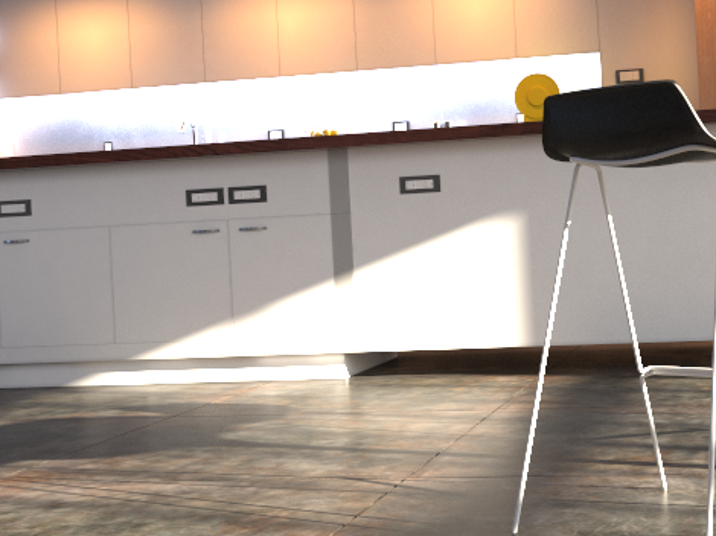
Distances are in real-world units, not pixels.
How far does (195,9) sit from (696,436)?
5.58 m

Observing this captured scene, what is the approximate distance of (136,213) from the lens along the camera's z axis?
18.4 feet

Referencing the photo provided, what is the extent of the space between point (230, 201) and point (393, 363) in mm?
1046

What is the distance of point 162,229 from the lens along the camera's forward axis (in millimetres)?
5571

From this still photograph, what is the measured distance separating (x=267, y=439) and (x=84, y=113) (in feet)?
17.5

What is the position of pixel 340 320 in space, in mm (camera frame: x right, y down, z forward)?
(-66, 206, 5367)

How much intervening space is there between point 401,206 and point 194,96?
3660mm

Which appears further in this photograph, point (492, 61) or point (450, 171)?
point (492, 61)

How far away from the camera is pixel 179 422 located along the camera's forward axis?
444 centimetres

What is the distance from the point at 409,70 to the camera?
8.22 meters

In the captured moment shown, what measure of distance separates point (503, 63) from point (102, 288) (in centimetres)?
333

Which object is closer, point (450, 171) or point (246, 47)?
point (450, 171)

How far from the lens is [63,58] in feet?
28.3

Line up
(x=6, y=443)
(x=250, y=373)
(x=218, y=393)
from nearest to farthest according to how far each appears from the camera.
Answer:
(x=6, y=443) < (x=218, y=393) < (x=250, y=373)

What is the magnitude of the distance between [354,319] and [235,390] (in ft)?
1.76

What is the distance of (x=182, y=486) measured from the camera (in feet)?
10.8

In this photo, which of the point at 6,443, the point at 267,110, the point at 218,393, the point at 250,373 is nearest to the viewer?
the point at 6,443

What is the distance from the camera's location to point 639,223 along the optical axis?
5008 millimetres

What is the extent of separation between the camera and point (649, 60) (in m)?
7.56

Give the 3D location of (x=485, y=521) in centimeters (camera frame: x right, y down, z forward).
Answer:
(25, 50, 268)

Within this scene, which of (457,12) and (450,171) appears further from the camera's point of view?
(457,12)

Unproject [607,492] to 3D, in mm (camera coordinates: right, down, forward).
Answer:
(535, 482, 2876)

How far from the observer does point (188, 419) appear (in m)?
4.49
